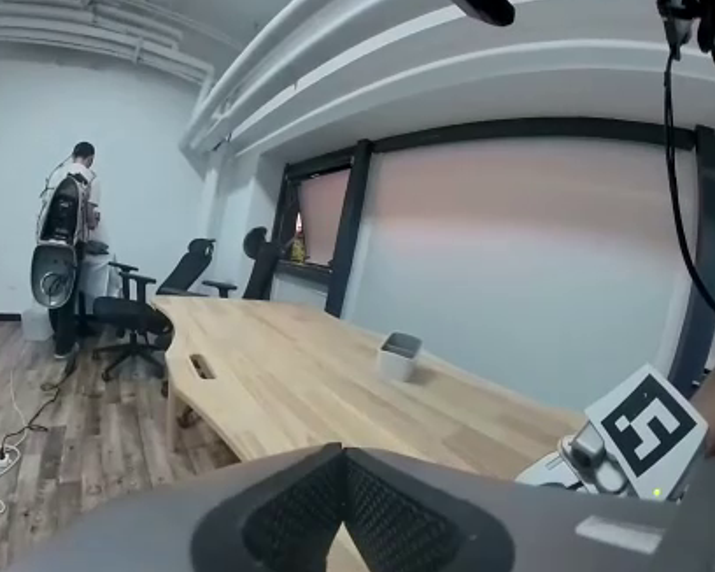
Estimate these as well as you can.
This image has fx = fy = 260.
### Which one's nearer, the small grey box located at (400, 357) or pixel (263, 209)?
small grey box located at (400, 357)

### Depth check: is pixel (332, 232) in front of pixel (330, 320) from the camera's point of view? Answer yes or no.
no

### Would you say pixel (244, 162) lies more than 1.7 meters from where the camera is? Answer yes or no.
yes

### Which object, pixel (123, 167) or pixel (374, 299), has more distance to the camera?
pixel (123, 167)

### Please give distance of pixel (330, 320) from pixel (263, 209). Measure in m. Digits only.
1.6

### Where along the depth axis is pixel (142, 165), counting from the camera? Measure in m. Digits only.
2.2

